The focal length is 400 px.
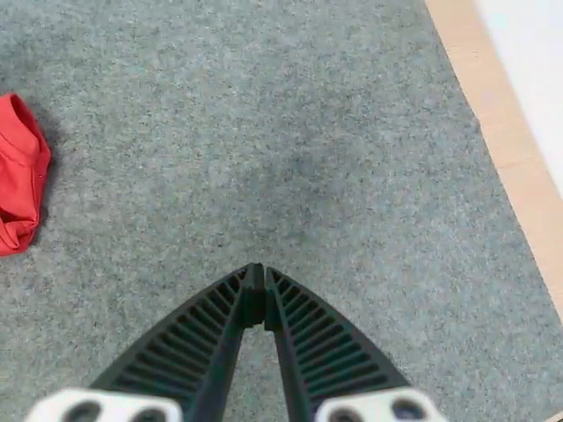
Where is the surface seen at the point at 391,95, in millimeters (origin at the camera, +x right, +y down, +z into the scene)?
(106, -122, 419)

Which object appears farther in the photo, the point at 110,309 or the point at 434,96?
the point at 434,96

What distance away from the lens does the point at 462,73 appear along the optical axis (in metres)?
0.448

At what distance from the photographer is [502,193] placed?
1.382 ft

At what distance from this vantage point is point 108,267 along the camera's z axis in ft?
1.013

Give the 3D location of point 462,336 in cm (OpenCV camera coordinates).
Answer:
(15.8, 11.5, 36.8)

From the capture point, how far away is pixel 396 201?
1.275ft

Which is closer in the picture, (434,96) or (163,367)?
(163,367)

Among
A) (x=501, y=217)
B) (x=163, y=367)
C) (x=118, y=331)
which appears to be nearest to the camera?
(x=163, y=367)

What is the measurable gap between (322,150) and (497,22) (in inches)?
11.15

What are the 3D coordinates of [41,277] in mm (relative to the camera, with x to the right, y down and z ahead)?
(-185, 49, 297)

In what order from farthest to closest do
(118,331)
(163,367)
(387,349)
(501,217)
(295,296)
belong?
(501,217), (387,349), (118,331), (295,296), (163,367)

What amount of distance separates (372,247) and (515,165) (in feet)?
0.652

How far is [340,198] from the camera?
0.374 meters

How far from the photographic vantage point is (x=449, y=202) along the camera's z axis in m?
0.403

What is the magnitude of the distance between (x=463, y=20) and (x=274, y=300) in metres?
0.480

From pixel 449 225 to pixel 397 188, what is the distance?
6.5 cm

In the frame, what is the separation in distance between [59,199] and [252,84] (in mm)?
195

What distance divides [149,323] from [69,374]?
0.204 ft

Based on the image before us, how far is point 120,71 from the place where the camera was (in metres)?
0.353

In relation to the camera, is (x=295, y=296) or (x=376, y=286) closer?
(x=295, y=296)

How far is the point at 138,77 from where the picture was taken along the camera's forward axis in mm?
355

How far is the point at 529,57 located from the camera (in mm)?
450
